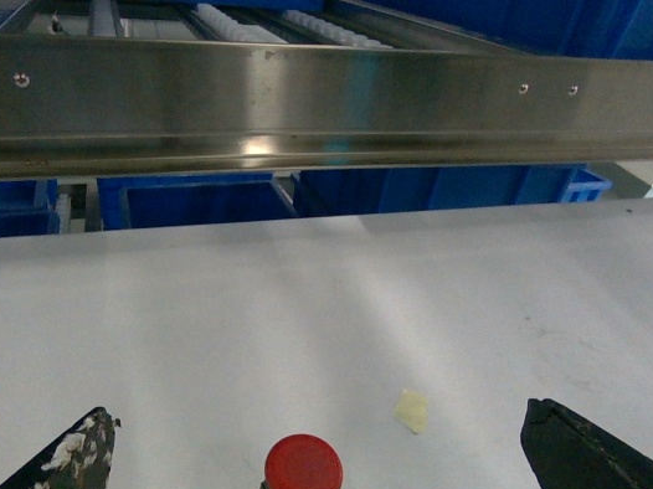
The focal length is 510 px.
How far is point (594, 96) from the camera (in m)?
0.468
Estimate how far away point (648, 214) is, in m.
0.642
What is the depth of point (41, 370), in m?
0.349
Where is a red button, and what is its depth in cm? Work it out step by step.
Pixel: (303, 472)
Edge pixels: (265, 472), (342, 472)
Size in pixels = 342 - 265 = 77 px
Physical size: about 3.7 cm
Depth = focal length * physical size / size in pixels = 510 * 3.7 / 77 = 24.5 cm
